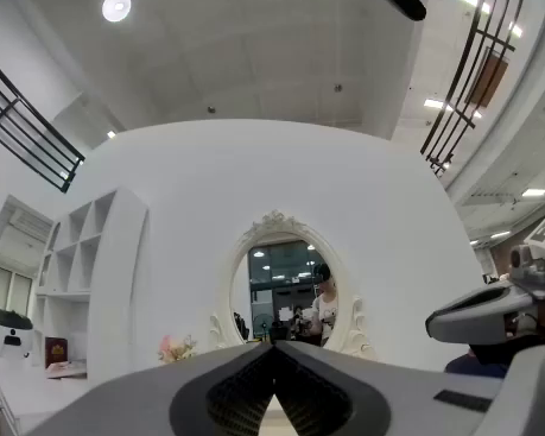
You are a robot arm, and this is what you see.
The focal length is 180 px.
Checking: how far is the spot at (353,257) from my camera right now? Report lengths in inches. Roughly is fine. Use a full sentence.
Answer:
From the viewpoint of this photo, the spot at (353,257) is 28in away.
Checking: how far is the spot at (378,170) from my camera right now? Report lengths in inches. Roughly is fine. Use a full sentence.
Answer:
From the viewpoint of this photo, the spot at (378,170) is 38in away.
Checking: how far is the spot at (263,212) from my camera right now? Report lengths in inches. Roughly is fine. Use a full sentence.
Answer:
From the viewpoint of this photo, the spot at (263,212) is 37in away.
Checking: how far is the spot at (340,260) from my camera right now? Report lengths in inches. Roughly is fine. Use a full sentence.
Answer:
From the viewpoint of this photo, the spot at (340,260) is 28in away.
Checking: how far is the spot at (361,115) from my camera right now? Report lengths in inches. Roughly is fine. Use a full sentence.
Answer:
From the viewpoint of this photo, the spot at (361,115) is 167in away.
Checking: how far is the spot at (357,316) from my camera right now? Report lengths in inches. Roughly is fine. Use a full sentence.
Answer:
From the viewpoint of this photo, the spot at (357,316) is 23in away.
